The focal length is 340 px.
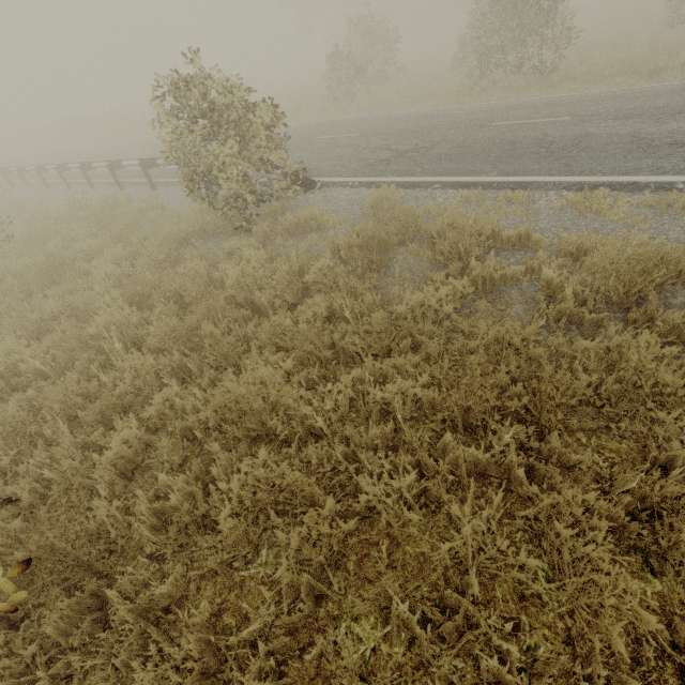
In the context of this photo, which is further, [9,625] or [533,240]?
[533,240]

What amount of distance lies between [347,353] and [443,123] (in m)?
9.30

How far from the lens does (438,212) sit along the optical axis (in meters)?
6.11

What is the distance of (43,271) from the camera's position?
22.2 feet

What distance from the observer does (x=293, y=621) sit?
2180 mm

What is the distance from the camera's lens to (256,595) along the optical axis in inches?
96.7

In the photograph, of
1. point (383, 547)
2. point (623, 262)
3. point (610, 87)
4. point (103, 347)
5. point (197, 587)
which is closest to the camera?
point (383, 547)

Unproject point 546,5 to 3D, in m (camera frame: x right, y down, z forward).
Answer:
(6.91, -11.41, 11.61)

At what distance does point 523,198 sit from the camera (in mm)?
5848

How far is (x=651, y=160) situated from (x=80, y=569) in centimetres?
924

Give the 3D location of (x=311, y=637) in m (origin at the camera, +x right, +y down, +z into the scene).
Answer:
(-0.20, 1.92, 2.23)

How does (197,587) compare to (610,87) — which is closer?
(197,587)

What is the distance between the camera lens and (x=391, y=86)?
755 inches

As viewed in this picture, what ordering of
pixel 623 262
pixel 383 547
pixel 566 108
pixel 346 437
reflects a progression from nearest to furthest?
pixel 383 547, pixel 346 437, pixel 623 262, pixel 566 108

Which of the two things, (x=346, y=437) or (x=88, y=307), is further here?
(x=88, y=307)

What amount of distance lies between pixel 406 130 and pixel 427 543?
11.1 m

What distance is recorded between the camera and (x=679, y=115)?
6965mm

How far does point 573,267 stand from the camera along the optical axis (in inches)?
166

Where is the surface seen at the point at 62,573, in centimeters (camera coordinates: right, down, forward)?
(-202, 166, 247)

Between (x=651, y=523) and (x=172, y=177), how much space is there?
14102 mm

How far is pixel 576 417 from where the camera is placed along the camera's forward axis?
280cm
